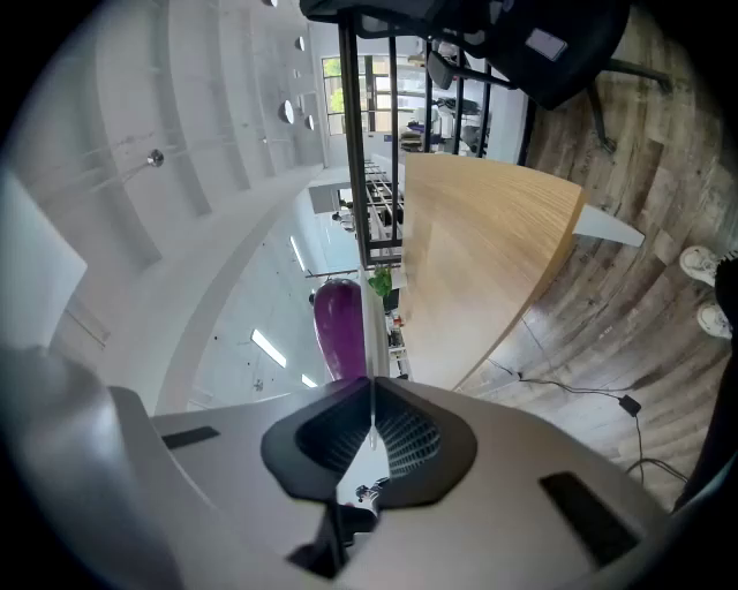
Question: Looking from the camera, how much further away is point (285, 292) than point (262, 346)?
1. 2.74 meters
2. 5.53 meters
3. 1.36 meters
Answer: 1

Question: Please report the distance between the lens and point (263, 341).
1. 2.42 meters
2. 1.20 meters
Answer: 1

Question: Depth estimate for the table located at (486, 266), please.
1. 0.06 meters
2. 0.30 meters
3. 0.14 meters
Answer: 2

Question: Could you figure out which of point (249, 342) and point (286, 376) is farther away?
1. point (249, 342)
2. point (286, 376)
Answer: 2

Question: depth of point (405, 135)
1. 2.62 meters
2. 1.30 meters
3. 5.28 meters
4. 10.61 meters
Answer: 3

